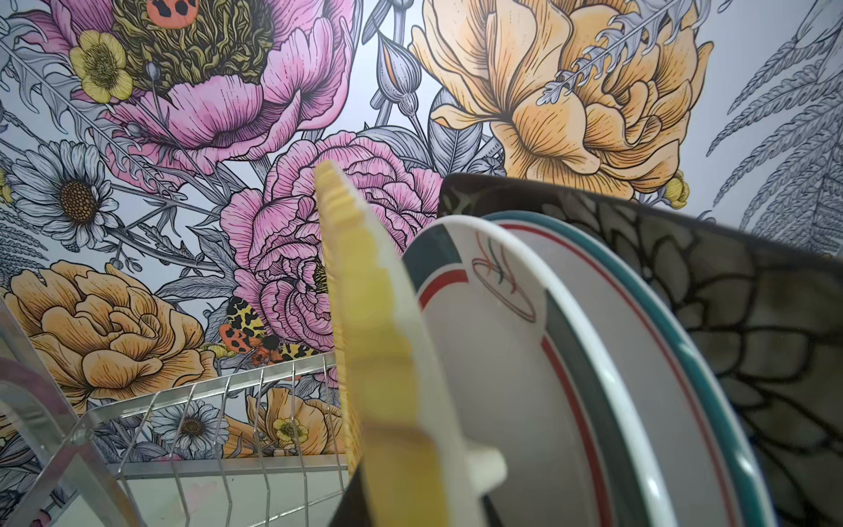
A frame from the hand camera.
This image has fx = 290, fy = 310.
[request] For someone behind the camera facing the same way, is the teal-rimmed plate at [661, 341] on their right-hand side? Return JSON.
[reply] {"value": "yes"}
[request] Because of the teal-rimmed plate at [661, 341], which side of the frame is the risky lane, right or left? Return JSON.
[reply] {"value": "right"}
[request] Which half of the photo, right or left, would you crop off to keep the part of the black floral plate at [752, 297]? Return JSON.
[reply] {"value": "left"}
